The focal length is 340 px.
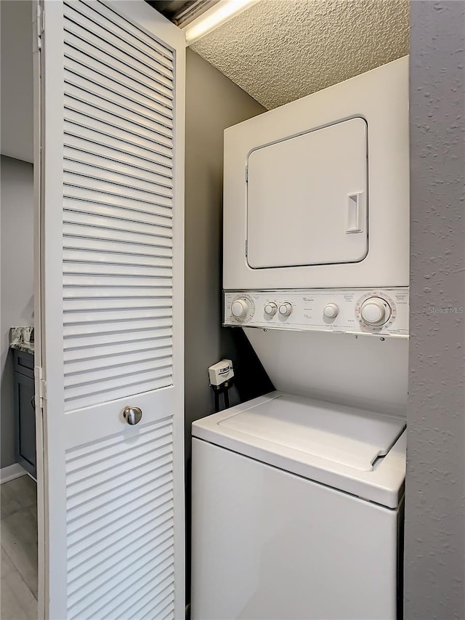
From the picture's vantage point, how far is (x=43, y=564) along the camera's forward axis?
1137 mm

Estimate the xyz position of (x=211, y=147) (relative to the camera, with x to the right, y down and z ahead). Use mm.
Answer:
(-115, -869, 1836)

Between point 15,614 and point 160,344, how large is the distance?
5.25 feet

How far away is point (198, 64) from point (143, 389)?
1.63 metres

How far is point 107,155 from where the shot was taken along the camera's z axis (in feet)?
4.15

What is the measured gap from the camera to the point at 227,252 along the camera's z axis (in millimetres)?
1721

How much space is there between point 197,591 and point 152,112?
6.95 ft

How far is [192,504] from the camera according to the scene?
1592 mm

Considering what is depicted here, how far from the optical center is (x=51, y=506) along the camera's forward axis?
113 cm

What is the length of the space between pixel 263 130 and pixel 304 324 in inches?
35.8

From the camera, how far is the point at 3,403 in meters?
3.04

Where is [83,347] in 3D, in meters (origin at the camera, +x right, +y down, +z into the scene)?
(-0.53, 0.13, 1.21)

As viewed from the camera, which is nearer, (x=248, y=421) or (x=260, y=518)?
(x=260, y=518)

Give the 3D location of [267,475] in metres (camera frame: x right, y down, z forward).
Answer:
(0.13, 0.62, 1.29)

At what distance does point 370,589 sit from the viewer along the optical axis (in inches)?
41.3

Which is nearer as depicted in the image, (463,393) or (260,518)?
(463,393)

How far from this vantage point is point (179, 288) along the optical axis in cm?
155

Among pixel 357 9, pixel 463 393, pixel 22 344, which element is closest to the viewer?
pixel 463 393

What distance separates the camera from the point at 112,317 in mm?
1295

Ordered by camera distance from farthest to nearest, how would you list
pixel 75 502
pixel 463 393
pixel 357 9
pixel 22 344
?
pixel 22 344, pixel 357 9, pixel 75 502, pixel 463 393

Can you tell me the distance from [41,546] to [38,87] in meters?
1.51

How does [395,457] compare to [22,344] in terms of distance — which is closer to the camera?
[395,457]

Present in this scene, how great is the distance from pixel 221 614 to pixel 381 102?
7.03 feet
